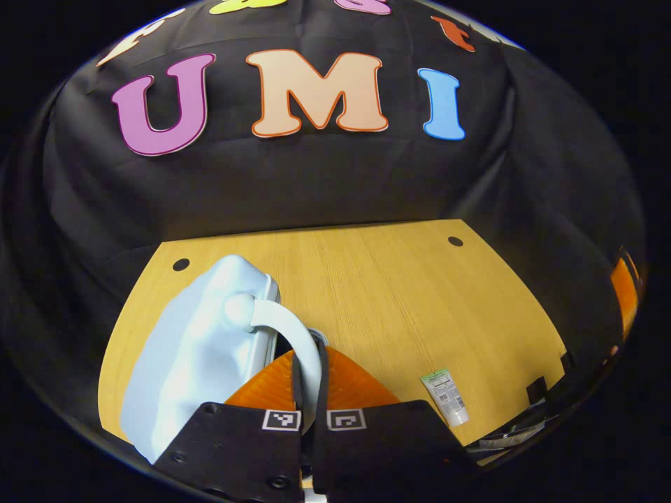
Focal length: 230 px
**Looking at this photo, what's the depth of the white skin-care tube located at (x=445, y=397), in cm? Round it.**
Along the camera's viewing axis, the white skin-care tube located at (x=445, y=397) is 26 centimeters out.

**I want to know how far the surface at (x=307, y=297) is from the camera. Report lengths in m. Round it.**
The surface at (x=307, y=297) has a depth from the camera of 0.45 meters.

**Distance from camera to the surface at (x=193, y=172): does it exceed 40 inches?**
no

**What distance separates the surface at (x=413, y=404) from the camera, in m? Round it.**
In camera coordinates, the surface at (x=413, y=404) has a depth of 0.07 meters.

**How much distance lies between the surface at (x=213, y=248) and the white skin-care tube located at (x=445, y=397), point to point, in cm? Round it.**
Taking depth into account, the surface at (x=213, y=248) and the white skin-care tube located at (x=445, y=397) are 68 centimeters apart.

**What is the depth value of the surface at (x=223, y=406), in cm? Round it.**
Looking through the camera, the surface at (x=223, y=406) is about 6 centimeters away.

